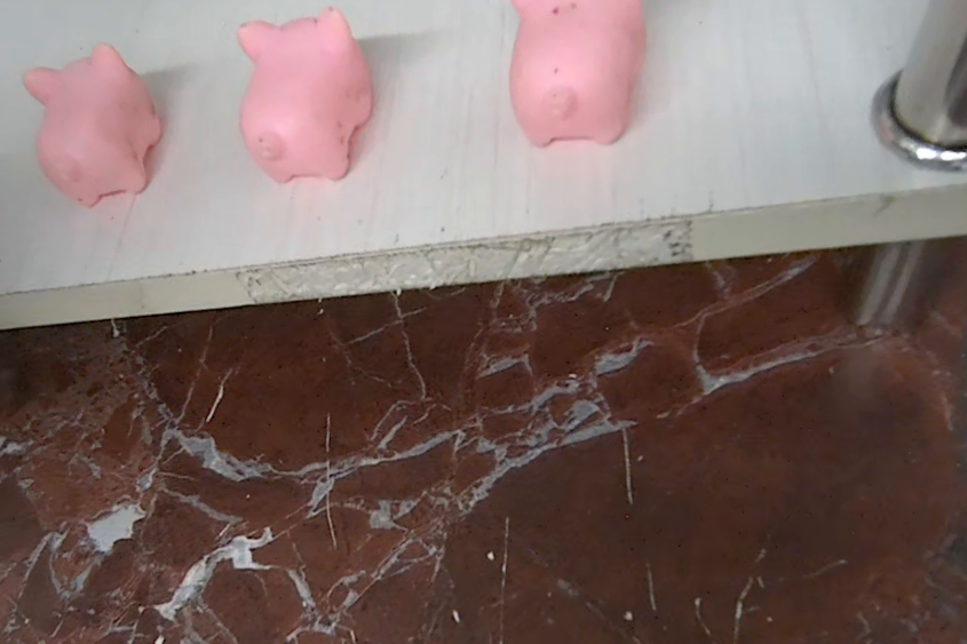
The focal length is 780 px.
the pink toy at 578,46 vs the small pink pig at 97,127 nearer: pink toy
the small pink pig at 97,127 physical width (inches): 1.4
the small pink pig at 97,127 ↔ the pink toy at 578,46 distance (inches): 5.2
